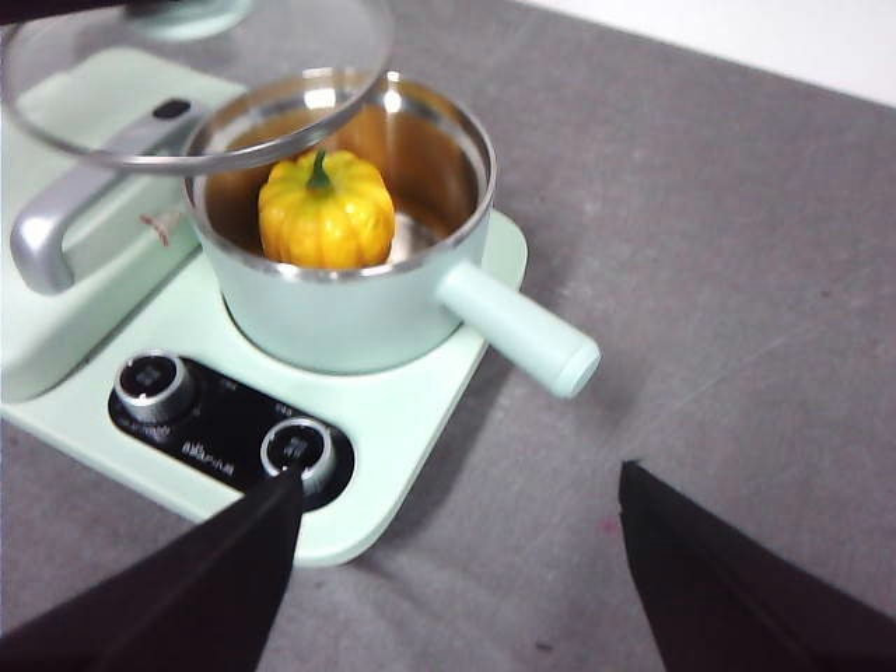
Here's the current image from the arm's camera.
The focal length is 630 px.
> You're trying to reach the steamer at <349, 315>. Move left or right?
left
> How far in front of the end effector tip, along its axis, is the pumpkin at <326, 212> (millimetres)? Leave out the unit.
245
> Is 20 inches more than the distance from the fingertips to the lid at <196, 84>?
yes
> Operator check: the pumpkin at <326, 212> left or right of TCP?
left
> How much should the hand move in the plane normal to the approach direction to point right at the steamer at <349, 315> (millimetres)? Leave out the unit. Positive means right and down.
(-53, 29)
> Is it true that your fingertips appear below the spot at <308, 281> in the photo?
yes
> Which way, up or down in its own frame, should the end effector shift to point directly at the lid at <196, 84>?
up
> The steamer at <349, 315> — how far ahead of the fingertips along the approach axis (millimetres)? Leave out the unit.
180
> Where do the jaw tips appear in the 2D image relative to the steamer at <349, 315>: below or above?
below
